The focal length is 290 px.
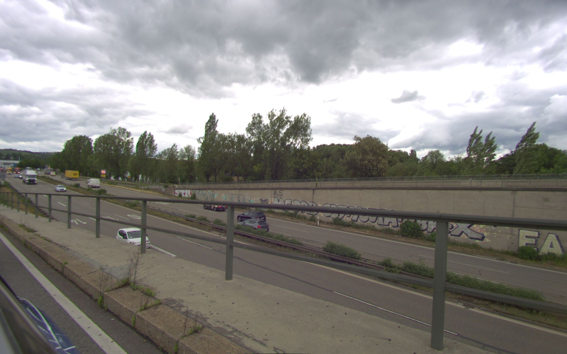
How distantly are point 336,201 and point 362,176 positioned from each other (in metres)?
9.73

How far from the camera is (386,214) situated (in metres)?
34.0

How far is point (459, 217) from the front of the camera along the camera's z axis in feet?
95.5

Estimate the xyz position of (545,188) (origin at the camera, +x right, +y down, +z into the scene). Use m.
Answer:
(22.55, 1.05, 24.95)

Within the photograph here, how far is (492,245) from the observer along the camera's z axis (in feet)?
89.7

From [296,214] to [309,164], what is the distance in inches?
515

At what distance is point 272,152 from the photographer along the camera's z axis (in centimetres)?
6340

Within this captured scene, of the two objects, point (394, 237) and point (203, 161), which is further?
point (203, 161)

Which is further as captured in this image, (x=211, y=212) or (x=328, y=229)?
(x=211, y=212)

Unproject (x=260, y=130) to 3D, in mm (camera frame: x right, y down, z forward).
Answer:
(-4445, -10552, 70064)

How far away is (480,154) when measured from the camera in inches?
1475

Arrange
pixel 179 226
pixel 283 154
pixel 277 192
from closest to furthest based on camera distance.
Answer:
pixel 179 226 < pixel 277 192 < pixel 283 154

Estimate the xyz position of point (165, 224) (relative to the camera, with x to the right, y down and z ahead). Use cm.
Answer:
(-1370, 568, 3563)

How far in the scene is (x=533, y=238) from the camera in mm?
25426

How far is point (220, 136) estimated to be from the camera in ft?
241

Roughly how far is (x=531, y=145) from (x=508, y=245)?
571 inches

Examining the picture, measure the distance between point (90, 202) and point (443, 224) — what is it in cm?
5654

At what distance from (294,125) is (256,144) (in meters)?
9.14

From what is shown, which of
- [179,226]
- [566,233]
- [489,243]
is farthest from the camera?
[179,226]

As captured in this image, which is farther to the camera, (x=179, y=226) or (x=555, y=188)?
(x=179, y=226)

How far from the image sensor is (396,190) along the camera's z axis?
33.3 meters

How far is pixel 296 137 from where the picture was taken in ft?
219

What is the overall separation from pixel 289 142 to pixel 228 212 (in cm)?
2345
